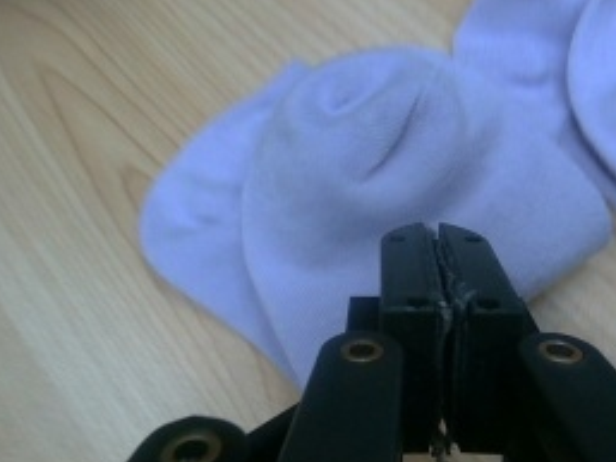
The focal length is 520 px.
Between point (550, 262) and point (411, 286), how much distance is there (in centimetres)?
4.4

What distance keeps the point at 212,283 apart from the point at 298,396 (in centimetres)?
3.7

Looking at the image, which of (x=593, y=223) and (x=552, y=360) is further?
(x=593, y=223)

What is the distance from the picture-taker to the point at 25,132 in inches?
6.68

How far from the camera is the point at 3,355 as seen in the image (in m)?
0.143

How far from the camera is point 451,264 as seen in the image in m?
0.088

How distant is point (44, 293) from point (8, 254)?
0.017m

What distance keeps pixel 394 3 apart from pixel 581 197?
0.099 metres

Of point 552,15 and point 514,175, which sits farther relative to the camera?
point 552,15

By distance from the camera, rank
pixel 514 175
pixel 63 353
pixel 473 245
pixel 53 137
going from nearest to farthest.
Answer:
1. pixel 473 245
2. pixel 514 175
3. pixel 63 353
4. pixel 53 137

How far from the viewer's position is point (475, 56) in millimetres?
155

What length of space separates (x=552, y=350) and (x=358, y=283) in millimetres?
50

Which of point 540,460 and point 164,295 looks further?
point 164,295

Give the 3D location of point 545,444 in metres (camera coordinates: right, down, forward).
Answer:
(0.028, 0.026, 0.059)

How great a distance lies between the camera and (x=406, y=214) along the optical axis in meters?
0.113

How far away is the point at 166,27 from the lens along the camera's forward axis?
0.589ft

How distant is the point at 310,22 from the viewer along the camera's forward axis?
17.3 centimetres

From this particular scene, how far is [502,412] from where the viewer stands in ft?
0.242

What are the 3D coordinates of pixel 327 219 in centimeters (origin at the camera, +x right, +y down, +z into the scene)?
(0.5, -0.3, 11.4)

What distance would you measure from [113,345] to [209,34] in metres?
0.102

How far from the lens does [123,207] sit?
155 millimetres

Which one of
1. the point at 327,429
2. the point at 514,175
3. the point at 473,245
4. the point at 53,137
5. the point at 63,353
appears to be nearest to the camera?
the point at 327,429

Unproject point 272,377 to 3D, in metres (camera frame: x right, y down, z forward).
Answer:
(-0.008, 0.036, 0.130)
